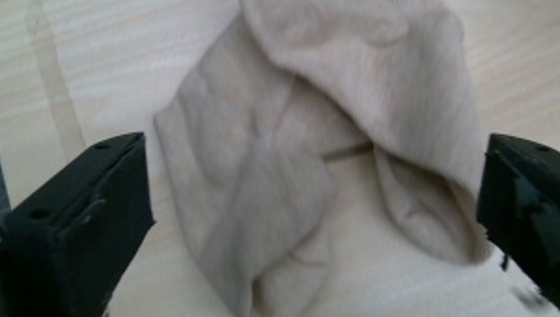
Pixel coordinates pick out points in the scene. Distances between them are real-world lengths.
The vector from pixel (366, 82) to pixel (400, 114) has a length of 0.019 metres.
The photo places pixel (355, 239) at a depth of 0.170 metres.
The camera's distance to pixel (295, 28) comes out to 0.169 metres.
